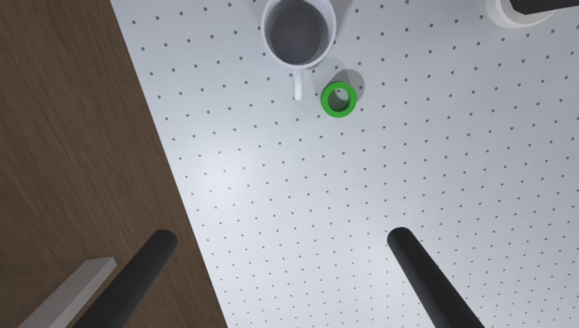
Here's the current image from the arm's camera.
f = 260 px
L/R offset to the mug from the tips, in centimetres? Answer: right: 1.4
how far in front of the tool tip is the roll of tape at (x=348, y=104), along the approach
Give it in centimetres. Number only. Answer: 25.3
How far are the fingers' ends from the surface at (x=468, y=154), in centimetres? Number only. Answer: 39.4
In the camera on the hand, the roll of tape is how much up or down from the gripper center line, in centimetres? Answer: up: 3.8
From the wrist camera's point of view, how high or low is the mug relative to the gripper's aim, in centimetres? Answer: up: 12.6
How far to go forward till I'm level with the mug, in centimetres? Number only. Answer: 25.8
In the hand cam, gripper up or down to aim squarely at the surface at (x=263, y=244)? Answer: down
